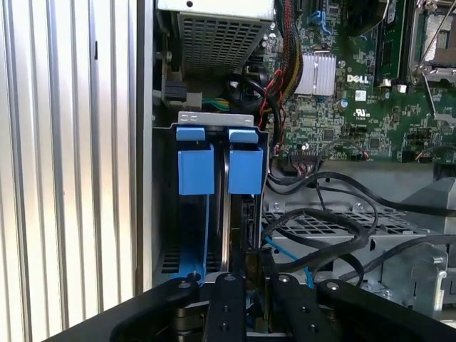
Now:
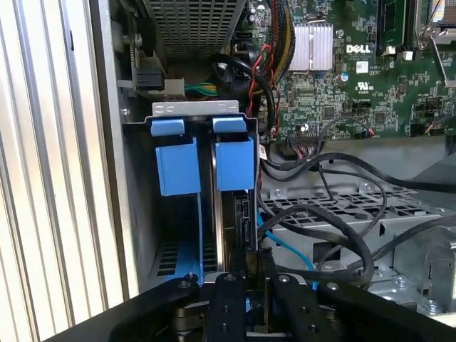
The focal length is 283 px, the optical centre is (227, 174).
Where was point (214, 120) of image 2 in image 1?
[231, 130]
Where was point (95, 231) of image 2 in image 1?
[99, 231]
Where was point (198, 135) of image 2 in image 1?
[214, 143]
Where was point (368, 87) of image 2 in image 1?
[365, 114]
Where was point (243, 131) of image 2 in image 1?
[255, 142]
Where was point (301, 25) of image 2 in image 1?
[307, 54]
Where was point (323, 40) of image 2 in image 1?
[327, 68]
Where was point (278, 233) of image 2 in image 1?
[278, 240]
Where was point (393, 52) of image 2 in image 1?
[389, 84]
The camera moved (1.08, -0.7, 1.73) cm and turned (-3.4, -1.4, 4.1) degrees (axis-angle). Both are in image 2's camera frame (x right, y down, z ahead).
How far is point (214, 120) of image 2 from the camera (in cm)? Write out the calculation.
In image 1: (231, 130)
Lens distortion: small
Without the rotation = (231, 130) rotated by (3.4, 1.4, -4.1) degrees = (234, 112)
Disparity in x = 234 − 214 = 20 px
Pixels from centre = 234 − 227 = 7 px
Depth = (focal length × move right − pixels from centre × move ahead) ÷ disparity = (283 × 1.08 − 7 × 1.73) ÷ 20 = (305.64 − 12.11) ÷ 20 = 293.53 ÷ 20 = 14.7 cm
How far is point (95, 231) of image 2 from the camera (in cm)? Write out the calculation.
In image 1: (99, 231)
Lens distortion: small
Without the rotation = (99, 231) rotated by (3.4, 1.4, -4.1) degrees = (112, 222)
Disparity in x = 112 − 95 = 17 px
Pixels from centre = 112 − 227 = -115 px
Depth = (focal length × move right − pixels from centre × move ahead) ÷ disparity = (283 × 1.08 − (-115) × 1.73) ÷ 17 = (305.64 − (-198.95)) ÷ 17 = 504.59 ÷ 17 = 29.7 cm
